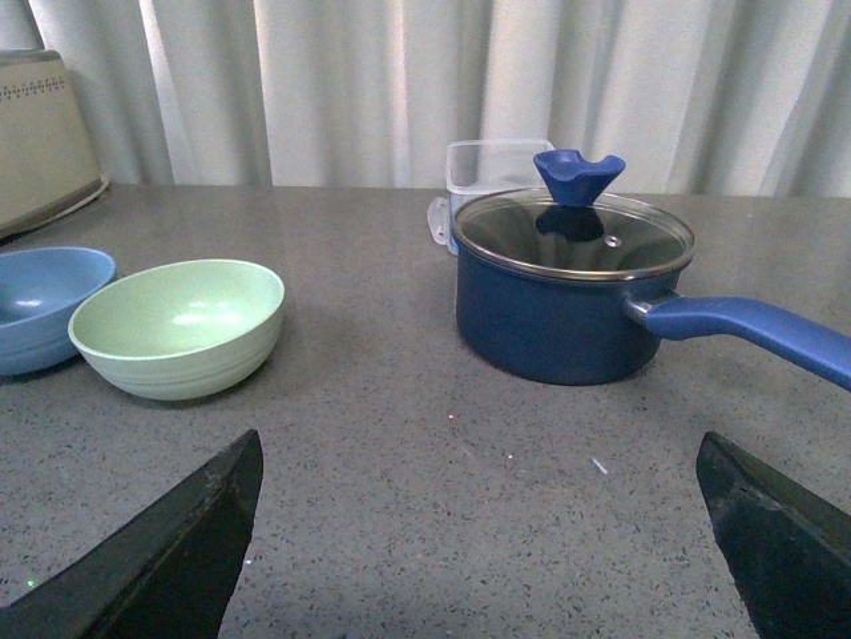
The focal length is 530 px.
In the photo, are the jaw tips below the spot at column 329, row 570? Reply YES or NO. NO
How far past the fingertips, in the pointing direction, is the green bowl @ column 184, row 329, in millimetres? 275 millimetres
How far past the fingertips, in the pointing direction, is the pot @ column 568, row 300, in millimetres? 217 millimetres
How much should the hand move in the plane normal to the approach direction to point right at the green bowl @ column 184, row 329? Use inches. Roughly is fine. 8 inches left, 5 inches down
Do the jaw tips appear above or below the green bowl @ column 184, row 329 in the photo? below
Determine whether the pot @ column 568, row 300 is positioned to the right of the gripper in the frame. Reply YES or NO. YES
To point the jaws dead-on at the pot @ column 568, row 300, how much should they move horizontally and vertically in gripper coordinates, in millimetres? 79 millimetres right, 81 millimetres down
